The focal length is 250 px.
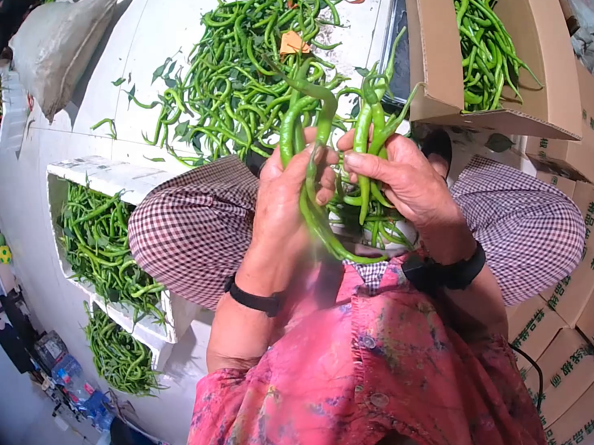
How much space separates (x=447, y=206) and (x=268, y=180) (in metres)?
0.187

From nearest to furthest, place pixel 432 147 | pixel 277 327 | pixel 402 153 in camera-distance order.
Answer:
pixel 402 153 < pixel 277 327 < pixel 432 147

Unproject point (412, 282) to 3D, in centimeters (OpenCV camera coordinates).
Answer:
(15.0, 8.0, 29.5)

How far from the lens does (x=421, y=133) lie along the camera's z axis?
55.9 centimetres

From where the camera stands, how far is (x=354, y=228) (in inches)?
25.33

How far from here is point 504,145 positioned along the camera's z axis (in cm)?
52.4

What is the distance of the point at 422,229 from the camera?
261 mm

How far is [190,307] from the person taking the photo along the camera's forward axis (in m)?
0.666

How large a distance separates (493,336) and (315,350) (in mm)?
227

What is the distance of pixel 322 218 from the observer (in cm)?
27.3

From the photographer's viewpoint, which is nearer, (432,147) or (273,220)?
(273,220)

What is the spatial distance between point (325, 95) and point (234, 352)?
1.056 ft

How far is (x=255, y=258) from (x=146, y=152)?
66.6 centimetres

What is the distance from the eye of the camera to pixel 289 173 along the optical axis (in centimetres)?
23.4

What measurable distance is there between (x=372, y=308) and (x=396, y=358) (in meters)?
0.065

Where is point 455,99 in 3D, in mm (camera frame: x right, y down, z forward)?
(205, -158, 247)

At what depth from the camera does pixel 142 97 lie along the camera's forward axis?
0.616 metres

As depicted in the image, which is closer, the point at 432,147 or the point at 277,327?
the point at 277,327

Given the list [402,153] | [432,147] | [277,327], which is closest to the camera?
[402,153]

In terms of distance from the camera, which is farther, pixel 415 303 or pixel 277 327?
pixel 277 327

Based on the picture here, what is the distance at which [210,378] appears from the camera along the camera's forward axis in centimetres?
26.0

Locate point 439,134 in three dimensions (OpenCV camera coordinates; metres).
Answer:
(0.371, -0.227, 0.546)

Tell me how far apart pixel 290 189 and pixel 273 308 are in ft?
0.483
